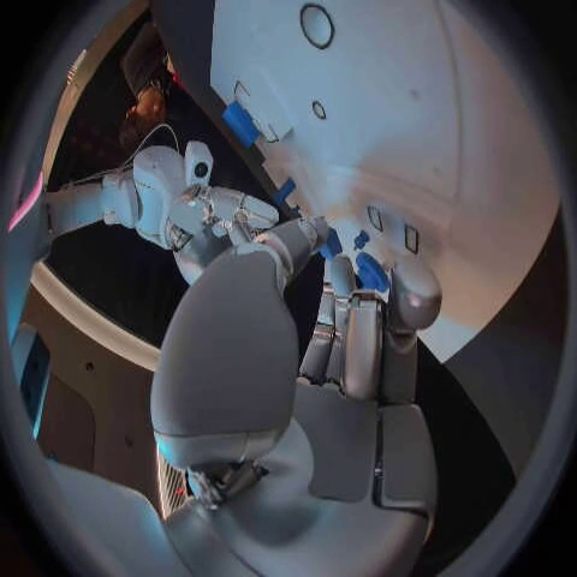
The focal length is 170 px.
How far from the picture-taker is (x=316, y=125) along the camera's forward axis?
0.342ft

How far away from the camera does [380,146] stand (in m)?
0.071

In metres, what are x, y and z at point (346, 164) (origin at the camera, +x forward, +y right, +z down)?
(0.112, 0.045, -0.082)

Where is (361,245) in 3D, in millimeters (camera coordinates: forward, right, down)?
(182, 85, -43)

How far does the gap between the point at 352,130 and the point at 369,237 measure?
107 mm

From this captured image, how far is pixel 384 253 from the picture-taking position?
160 mm

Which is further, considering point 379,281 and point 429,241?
point 379,281

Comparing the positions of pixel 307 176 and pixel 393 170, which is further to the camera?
pixel 307 176

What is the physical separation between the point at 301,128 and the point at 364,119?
83 mm

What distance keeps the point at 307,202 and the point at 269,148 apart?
3.87 inches

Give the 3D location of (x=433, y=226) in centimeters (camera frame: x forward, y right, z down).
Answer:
(7.5, 8.9, -3.2)

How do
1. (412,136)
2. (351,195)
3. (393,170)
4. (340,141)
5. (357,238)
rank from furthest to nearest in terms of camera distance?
(357,238) → (351,195) → (340,141) → (393,170) → (412,136)

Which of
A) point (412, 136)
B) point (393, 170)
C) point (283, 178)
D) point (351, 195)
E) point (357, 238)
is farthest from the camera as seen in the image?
point (283, 178)

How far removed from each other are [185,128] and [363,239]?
667mm

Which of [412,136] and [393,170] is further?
[393,170]

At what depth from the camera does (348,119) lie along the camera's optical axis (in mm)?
75

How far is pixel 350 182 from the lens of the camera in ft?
0.415

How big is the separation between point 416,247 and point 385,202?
3.7cm

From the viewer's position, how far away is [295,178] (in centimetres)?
22.6

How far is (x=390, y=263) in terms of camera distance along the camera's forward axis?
0.161m

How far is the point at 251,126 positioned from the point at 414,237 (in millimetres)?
231

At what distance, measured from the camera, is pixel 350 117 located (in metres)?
0.073

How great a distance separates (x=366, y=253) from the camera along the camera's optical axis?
0.213 m
